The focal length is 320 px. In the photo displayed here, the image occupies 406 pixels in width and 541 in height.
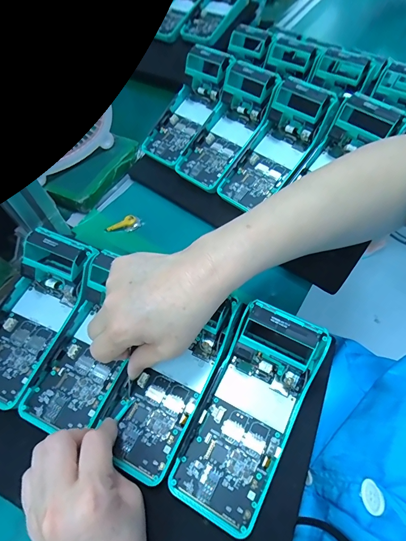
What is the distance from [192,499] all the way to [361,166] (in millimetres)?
306

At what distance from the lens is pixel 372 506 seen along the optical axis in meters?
0.211

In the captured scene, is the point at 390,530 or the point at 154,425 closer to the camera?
the point at 390,530

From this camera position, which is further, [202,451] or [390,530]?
[202,451]

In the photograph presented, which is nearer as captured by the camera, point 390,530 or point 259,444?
point 390,530

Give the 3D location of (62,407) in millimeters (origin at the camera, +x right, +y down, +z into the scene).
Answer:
(-132, 129, 301)

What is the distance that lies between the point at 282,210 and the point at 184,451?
22.1cm

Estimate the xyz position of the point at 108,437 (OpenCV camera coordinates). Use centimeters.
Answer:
(-7.2, 12.7, 24.3)

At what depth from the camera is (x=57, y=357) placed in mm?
324

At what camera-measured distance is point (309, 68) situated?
0.471 metres

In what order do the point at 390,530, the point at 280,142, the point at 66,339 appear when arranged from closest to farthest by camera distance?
the point at 390,530 → the point at 66,339 → the point at 280,142

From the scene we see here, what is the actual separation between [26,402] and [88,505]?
14.4 cm

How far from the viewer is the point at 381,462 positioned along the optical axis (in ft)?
0.748

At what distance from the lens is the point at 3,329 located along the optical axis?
1.117 feet

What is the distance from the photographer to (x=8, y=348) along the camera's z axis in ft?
1.088

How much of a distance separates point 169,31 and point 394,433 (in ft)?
2.530

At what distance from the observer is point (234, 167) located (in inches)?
17.46

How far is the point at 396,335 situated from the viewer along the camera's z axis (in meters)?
1.100

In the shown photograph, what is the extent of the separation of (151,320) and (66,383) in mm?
140

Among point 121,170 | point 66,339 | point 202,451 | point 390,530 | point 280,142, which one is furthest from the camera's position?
point 121,170

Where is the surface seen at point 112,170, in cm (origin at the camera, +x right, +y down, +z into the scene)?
(-13.9, -15.4, 49.2)

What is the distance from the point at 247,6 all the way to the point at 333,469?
846 millimetres

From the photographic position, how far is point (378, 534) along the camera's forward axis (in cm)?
19.6
